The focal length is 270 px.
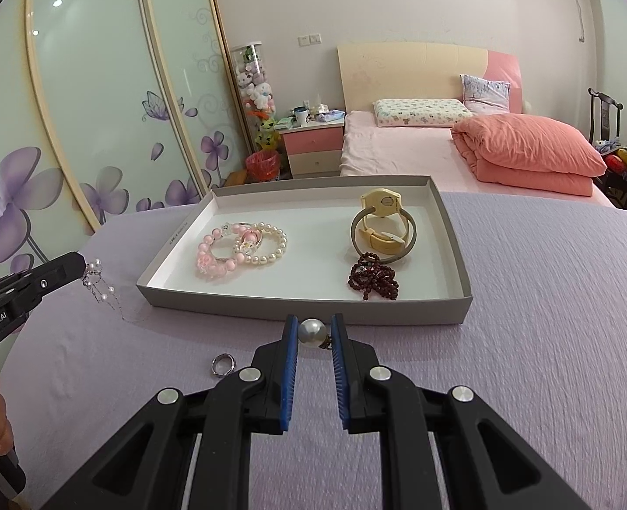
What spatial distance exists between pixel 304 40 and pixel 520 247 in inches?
84.23

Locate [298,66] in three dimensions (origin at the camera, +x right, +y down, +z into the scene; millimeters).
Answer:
(-122, -1473, 1740)

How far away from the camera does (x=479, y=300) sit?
8.27 inches

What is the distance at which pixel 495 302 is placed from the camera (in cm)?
20.4

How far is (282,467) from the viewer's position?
5.46 inches

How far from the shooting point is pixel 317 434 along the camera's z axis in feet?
0.509

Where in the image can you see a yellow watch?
[381,228]

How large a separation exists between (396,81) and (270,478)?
2.179 metres

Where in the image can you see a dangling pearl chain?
[99,283]

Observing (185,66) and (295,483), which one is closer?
(295,483)

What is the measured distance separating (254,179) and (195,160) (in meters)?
0.531

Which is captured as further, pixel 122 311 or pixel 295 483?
pixel 122 311

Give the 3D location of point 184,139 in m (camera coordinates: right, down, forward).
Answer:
(-0.774, -0.691, 1.380)

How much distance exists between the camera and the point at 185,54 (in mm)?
1240

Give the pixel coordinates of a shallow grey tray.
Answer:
[306,305]

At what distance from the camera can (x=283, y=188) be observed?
1.241 ft

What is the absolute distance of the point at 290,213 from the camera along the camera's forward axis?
14.32 inches

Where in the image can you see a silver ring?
(222, 363)

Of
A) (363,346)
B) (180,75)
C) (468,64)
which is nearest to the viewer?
(363,346)

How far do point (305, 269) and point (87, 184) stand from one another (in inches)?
43.92

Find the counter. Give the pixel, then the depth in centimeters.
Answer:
(534, 320), 17.8 centimeters

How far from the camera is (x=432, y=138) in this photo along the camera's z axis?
1301 millimetres

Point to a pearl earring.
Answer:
(313,333)
